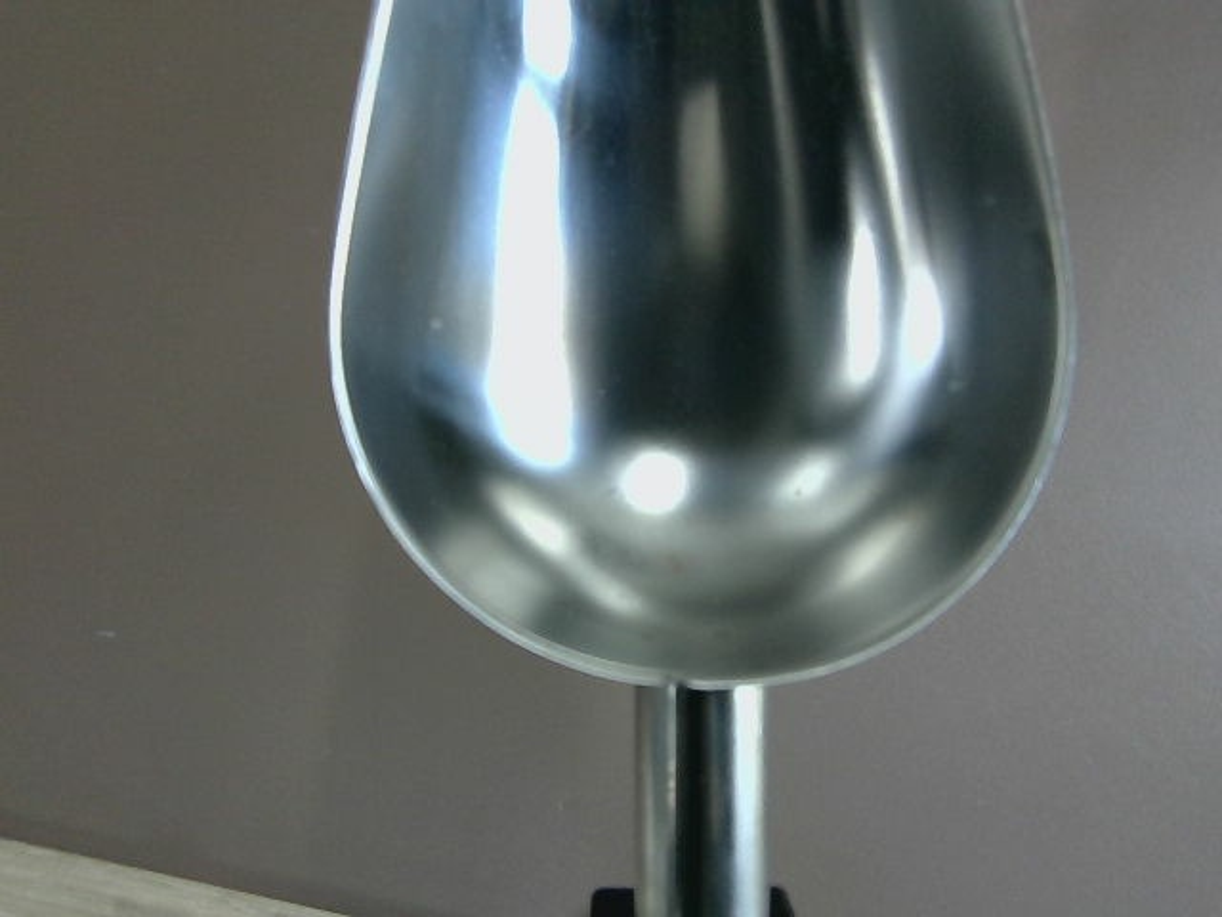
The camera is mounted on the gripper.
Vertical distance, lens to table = 340 mm
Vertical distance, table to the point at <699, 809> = 234 mm
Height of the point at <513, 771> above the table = 0 mm
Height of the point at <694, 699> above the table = 227 mm
